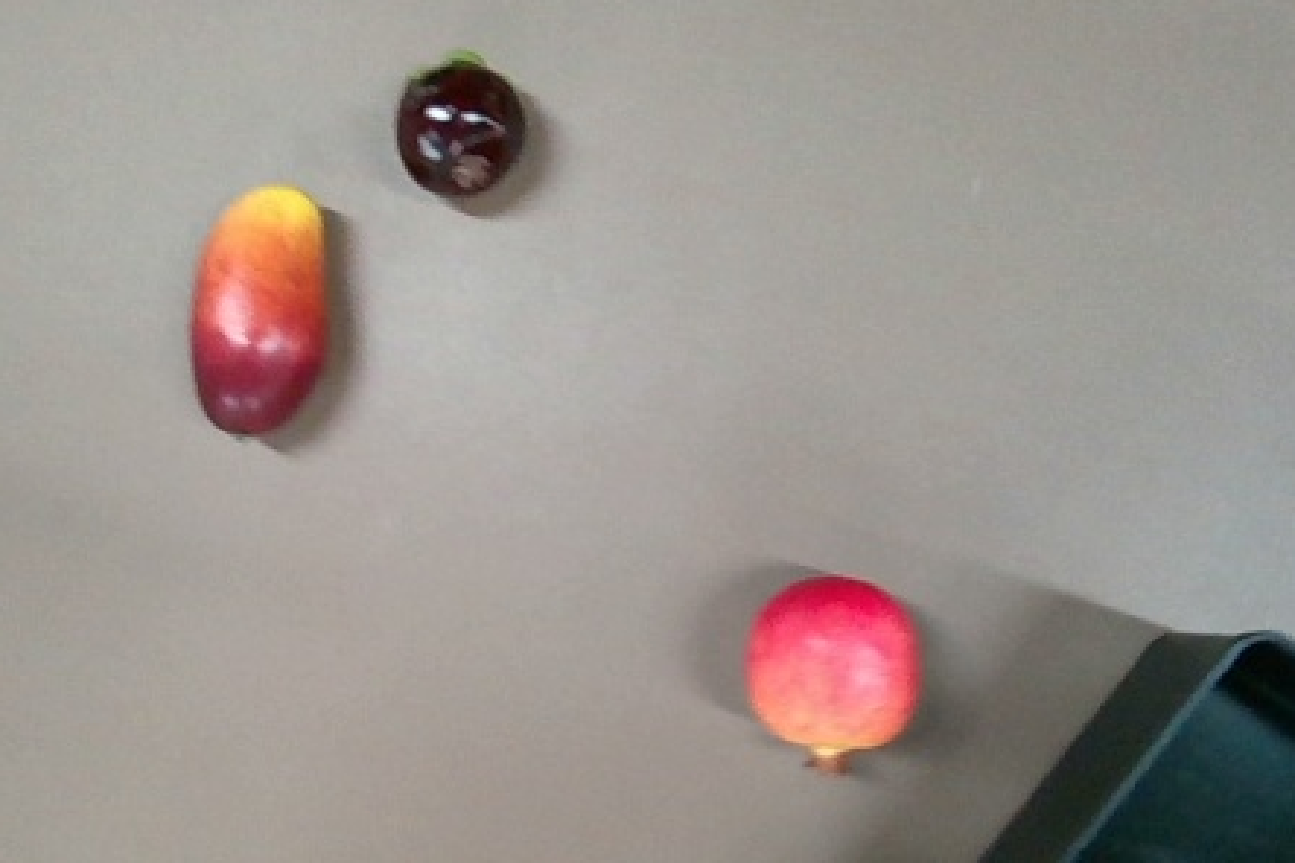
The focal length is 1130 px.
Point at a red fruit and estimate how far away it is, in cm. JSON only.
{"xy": [832, 663], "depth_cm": 46.8}
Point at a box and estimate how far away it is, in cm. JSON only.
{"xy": [1246, 803], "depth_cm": 50.2}
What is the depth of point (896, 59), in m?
0.51
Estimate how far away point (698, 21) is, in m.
0.53
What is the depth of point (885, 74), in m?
0.51
